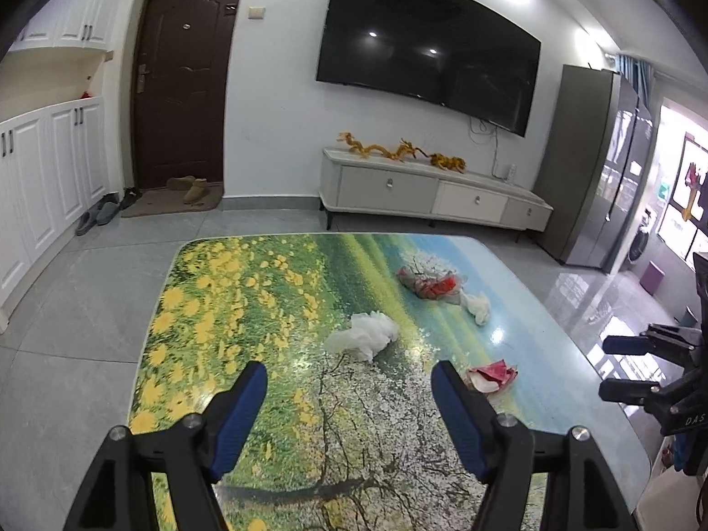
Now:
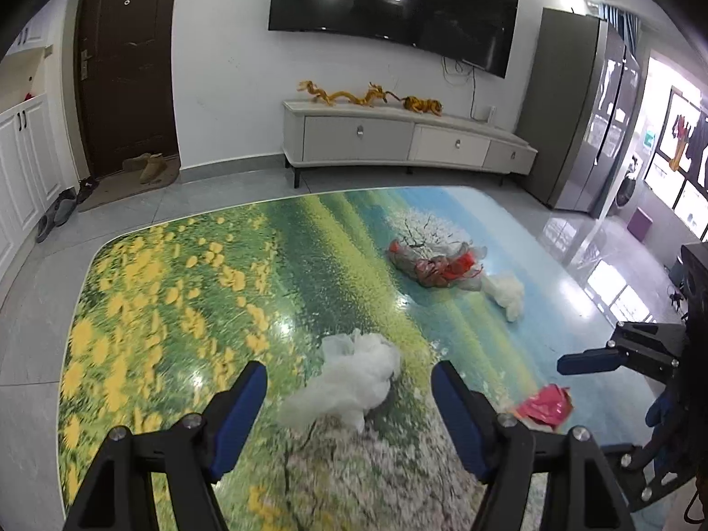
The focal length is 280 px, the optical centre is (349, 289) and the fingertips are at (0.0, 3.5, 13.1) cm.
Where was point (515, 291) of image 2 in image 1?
[482, 303]
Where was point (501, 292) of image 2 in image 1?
[472, 304]
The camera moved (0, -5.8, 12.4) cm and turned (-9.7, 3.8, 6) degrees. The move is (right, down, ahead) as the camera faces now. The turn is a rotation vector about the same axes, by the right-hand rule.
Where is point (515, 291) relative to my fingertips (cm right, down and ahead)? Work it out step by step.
Match in image 1: (482, 303)
Lens distortion: too large to triangulate
Depth ≈ 22.4 cm
Right of the camera ≈ 15.2 cm
Down from the camera ≈ 0.2 cm
From the fingertips = (right, down, depth) − fingertips = (15.2, 0.2, 22.4) − (0.0, 3.5, 13.1) = (15.2, -3.3, 9.3) cm
Between the fingers? no
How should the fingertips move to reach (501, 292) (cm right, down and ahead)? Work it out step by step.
Match in image 1: (472, 304)
Lens distortion: too large to triangulate
Depth ≈ 22.4 cm
Right of the camera ≈ 13.5 cm
Down from the camera ≈ 0.2 cm
From the fingertips = (right, down, depth) − fingertips = (13.5, 0.2, 22.4) − (0.0, 3.5, 13.1) = (13.5, -3.3, 9.3) cm
Between the fingers? no
